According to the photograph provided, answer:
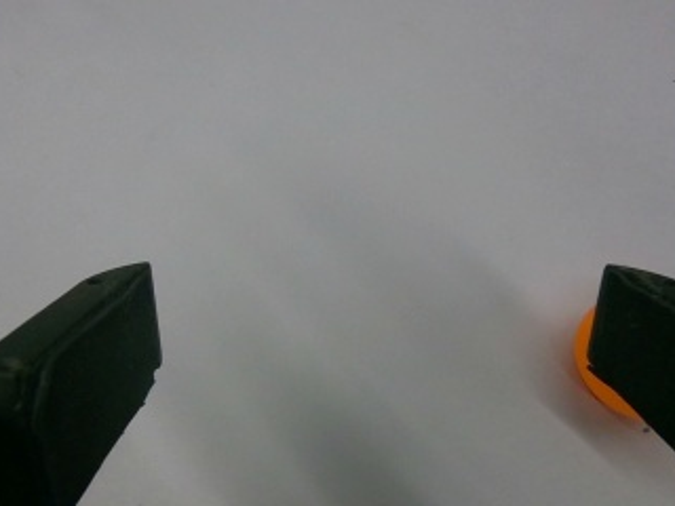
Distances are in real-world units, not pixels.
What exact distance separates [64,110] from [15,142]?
0.02m

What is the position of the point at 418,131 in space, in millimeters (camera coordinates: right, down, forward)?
(37, -56, 211)

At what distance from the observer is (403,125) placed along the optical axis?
0.696 ft

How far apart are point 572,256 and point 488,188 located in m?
0.04

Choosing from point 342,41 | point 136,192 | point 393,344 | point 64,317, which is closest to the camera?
point 64,317

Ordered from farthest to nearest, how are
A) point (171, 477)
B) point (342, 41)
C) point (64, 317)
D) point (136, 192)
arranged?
point (342, 41) → point (136, 192) → point (171, 477) → point (64, 317)

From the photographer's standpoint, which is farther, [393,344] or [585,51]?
[585,51]

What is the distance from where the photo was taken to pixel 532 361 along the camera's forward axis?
163 mm

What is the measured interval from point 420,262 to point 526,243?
0.149 feet

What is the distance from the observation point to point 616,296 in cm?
8.3

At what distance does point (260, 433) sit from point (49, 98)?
17.8 cm

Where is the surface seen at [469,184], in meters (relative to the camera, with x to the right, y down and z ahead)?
(0.057, -0.030, 0.198)

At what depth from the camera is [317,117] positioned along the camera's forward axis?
0.21 meters

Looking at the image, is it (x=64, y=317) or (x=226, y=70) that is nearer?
(x=64, y=317)

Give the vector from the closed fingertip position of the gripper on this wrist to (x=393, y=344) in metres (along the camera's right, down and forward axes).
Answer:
(0.012, 0.026, 0.051)

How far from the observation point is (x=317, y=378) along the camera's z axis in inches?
6.16

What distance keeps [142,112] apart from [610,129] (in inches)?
8.64

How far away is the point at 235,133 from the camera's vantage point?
20.4 centimetres

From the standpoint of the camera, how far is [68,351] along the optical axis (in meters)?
0.06

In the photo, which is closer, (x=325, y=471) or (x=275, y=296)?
(x=325, y=471)

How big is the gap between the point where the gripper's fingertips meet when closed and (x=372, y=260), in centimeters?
6.6

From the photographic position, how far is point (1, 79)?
0.21 m

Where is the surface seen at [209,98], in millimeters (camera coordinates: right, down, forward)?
(-59, -72, 213)

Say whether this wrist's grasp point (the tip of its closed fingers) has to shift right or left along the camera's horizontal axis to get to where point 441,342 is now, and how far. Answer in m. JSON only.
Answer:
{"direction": "right", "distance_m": 0.029}

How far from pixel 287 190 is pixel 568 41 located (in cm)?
17.9

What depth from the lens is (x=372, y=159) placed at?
20.1cm

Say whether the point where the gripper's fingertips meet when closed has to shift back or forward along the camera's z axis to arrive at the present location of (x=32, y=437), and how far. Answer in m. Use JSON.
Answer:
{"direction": "back", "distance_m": 0.057}
